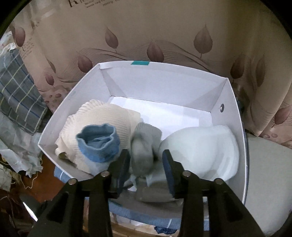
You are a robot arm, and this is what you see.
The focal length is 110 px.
Prompt: Next: point [97, 53] or the white box at pixel [164, 84], which is closer to the camera?
Response: The white box at pixel [164, 84].

Prompt: Estimate the camera's range to point [129, 30].
Response: 25.4 cm.

Prompt: Need depth of point [102, 35] from the camera.
Response: 28.0 cm.

